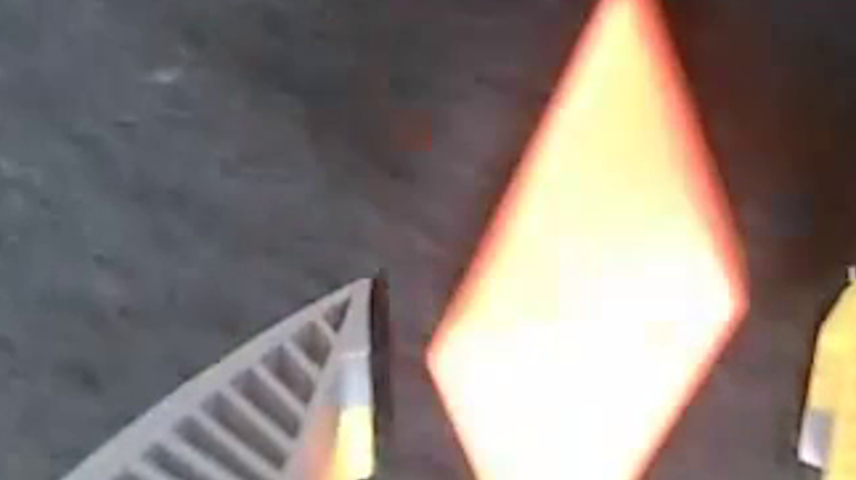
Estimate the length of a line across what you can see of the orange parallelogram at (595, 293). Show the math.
Actual size ≈ 2.8 cm
Edge pixels: (484, 238), (718, 353)
Size in the image = √((718 - 484)² + (353 - 238)²) = 261 px
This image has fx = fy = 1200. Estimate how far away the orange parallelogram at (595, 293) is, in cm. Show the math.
Distance from the camera = focal length · actual size / size in the image = 1200 · 2.8 / 261 = 12.9 cm
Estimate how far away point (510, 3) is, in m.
0.123
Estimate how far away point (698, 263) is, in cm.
12.6
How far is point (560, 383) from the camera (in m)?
0.136
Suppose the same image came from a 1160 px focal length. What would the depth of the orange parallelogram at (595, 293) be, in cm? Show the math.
Distance from the camera = focal length · actual size / size in the image = 1160 · 2.8 / 261 = 12.4 cm
